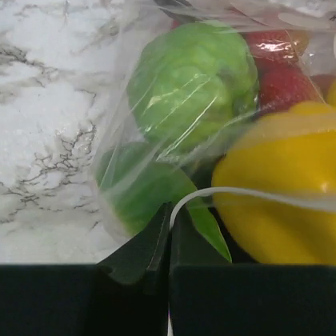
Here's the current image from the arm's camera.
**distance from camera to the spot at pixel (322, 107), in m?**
The spot at pixel (322, 107) sits about 0.132 m away.

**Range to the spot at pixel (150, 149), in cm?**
It's 14.9 cm away.

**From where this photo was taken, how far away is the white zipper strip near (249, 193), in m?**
Depth: 0.126 m.

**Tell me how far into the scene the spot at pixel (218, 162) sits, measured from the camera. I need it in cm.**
Depth: 14.4 cm.

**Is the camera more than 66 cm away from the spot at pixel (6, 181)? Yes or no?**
no

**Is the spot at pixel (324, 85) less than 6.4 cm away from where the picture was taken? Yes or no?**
no

